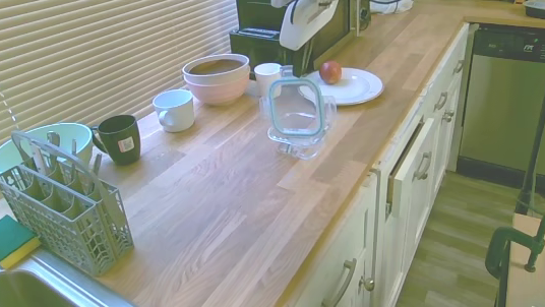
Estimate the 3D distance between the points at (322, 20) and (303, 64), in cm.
9.3
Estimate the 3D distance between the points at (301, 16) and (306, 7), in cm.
2.0
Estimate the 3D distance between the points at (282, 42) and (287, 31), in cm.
2.3
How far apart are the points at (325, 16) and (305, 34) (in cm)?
10.0
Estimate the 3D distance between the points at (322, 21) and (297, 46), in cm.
11.7
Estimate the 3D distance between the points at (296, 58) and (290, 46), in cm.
11.1
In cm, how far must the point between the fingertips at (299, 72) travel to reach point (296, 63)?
2.8
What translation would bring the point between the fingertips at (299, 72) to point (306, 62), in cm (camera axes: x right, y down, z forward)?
1.4, -1.9, -1.9
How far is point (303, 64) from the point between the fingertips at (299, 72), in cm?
3.2
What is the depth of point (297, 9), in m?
0.661
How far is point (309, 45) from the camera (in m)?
0.779
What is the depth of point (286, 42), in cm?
68.6
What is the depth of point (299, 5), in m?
0.664
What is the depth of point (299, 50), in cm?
78.0
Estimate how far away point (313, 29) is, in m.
0.739
